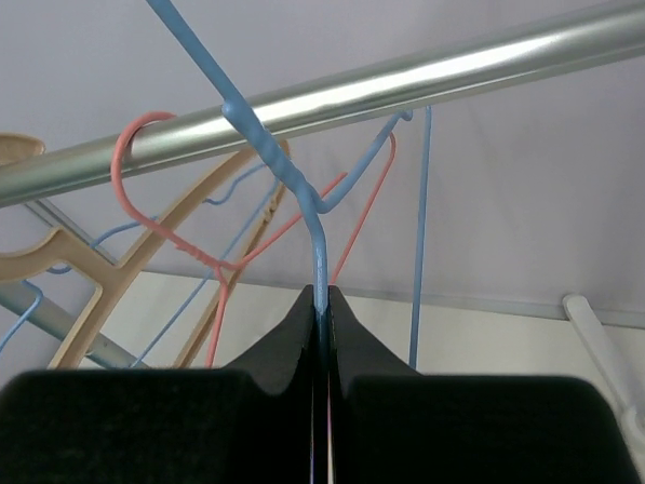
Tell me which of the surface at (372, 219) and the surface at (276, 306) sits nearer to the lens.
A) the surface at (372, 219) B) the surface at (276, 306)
A
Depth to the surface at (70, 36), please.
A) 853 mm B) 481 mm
B
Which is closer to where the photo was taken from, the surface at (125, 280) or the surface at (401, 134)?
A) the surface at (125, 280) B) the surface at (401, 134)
A
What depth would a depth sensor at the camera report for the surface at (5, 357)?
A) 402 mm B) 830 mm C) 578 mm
B
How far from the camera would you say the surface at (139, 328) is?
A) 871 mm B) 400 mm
A
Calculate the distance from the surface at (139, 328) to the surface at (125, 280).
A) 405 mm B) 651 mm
B
